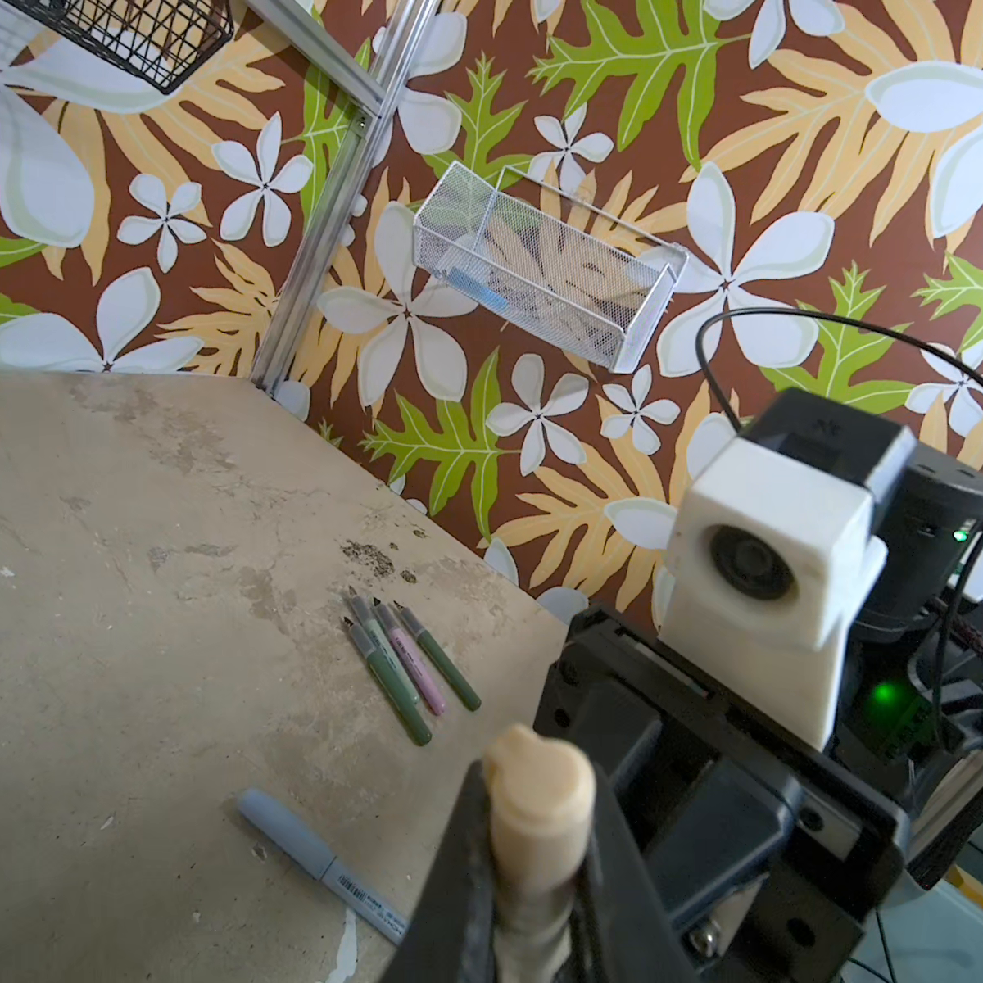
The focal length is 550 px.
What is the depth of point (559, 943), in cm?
7.5
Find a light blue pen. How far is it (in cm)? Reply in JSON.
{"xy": [266, 813], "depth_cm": 29.4}
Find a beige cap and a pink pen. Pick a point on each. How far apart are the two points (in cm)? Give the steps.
Beige cap: pixel (539, 772), depth ~ 6.9 cm
Pink pen: pixel (414, 660), depth ~ 45.8 cm
Difference in the image plane ~ 14.3 cm
Depth difference = 45.8 - 6.9 = 38.9 cm
Distance = sqrt(difference in the image plane**2 + depth difference**2) = sqrt(14.3**2 + 38.9**2) = 41.4 cm
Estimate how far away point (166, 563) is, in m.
0.410
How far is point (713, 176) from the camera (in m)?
0.622
